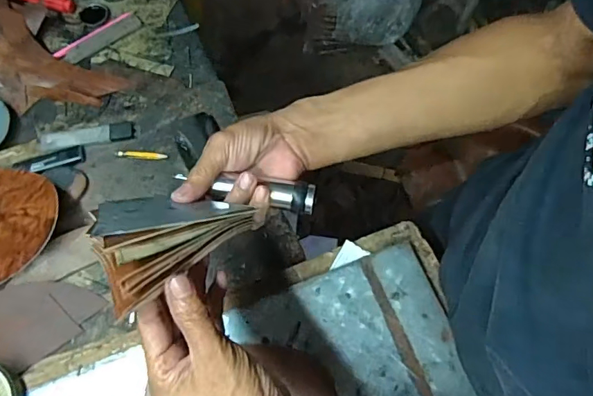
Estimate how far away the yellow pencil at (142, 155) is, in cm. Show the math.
Edges: (117, 152), (167, 157)
Actual span parallel to the image plane ≈ 6.0 cm
Span in the image = √((167 - 117)² + (157 - 152)²) = 50 px
Focal length ≈ 480 px
Distance from the camera = focal length · actual span / span in the image = 480 · 6.0 / 50 = 57.6 cm
